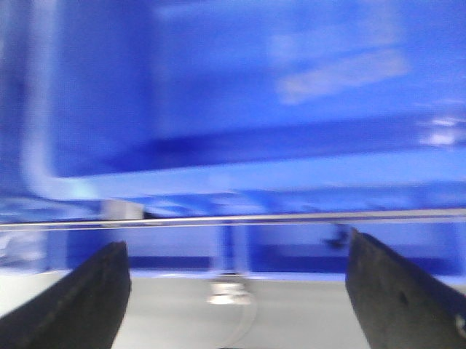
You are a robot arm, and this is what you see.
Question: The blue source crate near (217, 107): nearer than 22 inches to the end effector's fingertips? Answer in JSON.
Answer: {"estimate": true}

